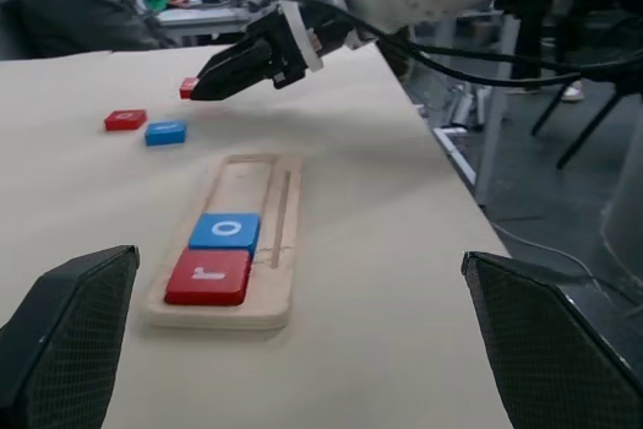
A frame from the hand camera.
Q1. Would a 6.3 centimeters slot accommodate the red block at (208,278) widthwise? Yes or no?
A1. yes

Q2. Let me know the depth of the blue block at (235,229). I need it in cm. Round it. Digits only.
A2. 22

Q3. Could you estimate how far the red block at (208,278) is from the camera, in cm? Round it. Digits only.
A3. 19

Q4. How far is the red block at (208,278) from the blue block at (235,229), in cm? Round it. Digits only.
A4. 4

